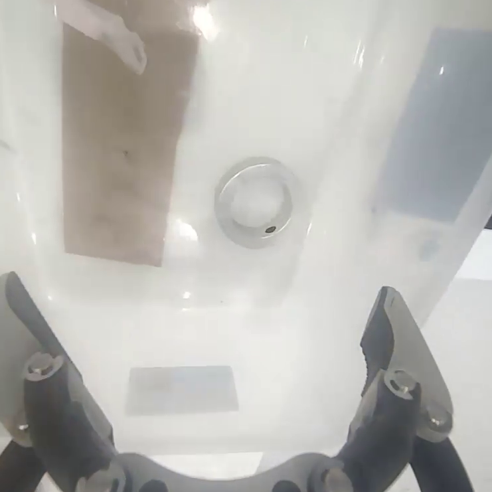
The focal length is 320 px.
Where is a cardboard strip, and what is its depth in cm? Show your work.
Pixel: (119, 145)
Edges: (61, 89), (189, 96)
Span in the image = √((189 - 61)² + (96 - 89)²) = 128 px
Actual span ≈ 6.4 cm
Distance from the camera = focal length × actual span / span in the image = 320 × 6.4 / 128 = 16.0 cm
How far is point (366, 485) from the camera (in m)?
0.06
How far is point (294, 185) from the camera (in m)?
0.19
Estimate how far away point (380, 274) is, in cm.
22.7
